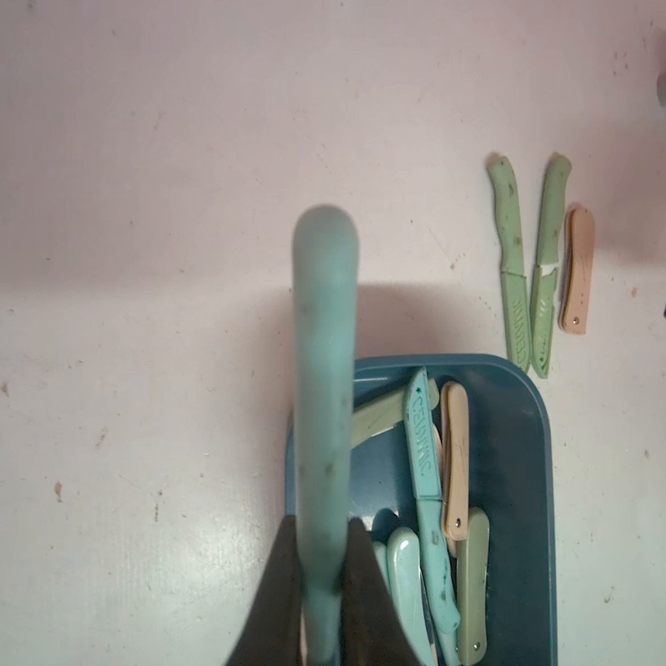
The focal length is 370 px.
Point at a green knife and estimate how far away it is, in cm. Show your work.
Position in the image: (551, 216)
Edges: (536, 373), (559, 155)
Span in pixels = √((559 - 536)² + (373 - 155)²) = 219 px
Actual span ≈ 16.7 cm
Distance = focal length × actual span / span in pixels = 370 × 16.7 / 219 = 28.2 cm
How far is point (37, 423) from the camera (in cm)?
21.3
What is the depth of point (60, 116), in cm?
22.0
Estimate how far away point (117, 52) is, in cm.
22.9
